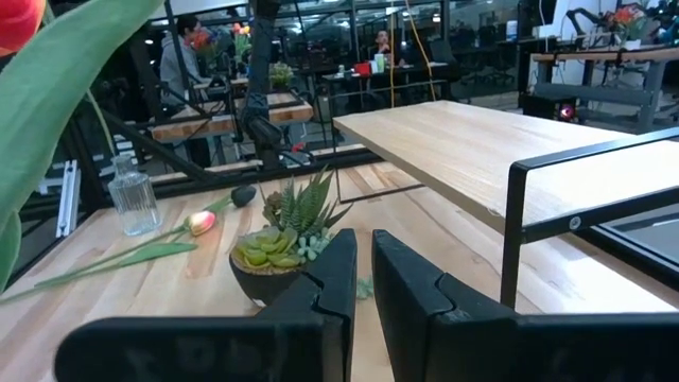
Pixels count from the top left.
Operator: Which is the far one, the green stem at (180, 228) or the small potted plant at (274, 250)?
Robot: That would be the green stem.
